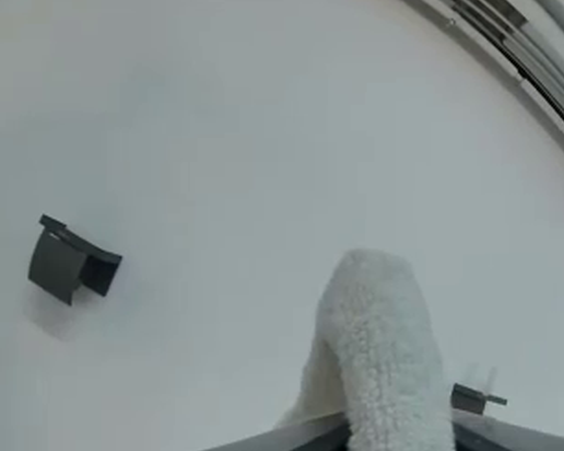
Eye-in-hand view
farther of the spot at pixel [561, 181] and the spot at pixel [454, 212]:
the spot at pixel [561, 181]
the spot at pixel [314, 245] distance to camera:
81 centimeters
the spot at pixel [246, 94] z-depth:
91 centimeters
depth reading for the spot at pixel [517, 133]:
105 centimeters
spatial distance the spot at pixel [517, 133] to the spot at pixel [561, 181]:
42 centimeters
the spot at pixel [533, 181]/the spot at pixel [150, 199] closer to camera:
the spot at pixel [150, 199]
